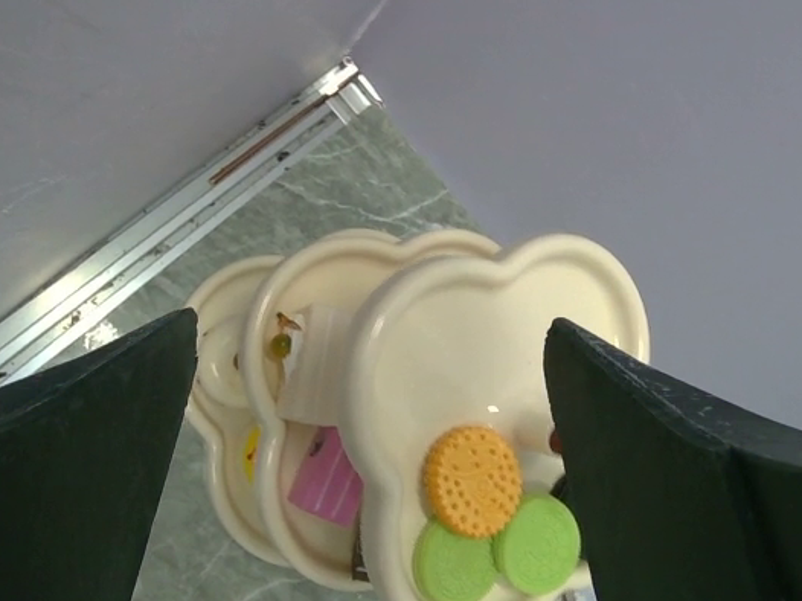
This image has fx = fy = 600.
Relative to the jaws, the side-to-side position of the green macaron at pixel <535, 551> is 7 centimeters right.
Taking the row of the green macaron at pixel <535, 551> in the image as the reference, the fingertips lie above it.
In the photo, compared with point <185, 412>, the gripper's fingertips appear higher.
